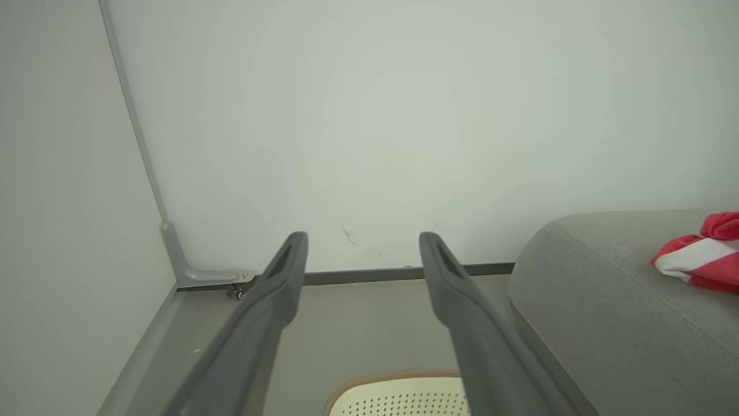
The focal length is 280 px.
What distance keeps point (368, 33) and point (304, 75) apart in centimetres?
17.7

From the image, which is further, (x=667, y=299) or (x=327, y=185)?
(x=327, y=185)

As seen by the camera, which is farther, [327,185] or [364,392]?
[327,185]

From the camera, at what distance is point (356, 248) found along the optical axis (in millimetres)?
886

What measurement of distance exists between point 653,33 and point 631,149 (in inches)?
12.76

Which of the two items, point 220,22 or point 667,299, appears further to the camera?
point 220,22

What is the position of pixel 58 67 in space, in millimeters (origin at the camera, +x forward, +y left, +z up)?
(443, 528, 229)

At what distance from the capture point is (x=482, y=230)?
0.914m

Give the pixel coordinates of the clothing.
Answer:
[695,260]

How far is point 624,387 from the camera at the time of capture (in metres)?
0.419

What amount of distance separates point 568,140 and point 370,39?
0.629 metres

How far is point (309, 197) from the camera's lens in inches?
31.47

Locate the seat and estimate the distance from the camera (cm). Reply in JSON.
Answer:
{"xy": [606, 301], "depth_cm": 47.0}

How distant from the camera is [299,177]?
0.772m

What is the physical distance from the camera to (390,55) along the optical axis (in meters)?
0.664

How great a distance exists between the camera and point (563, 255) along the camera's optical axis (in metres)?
0.574

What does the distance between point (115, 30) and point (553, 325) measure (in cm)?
112.7

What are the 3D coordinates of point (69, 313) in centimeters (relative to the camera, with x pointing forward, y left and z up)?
(44.7, 50.6, -18.8)

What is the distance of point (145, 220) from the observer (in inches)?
26.51
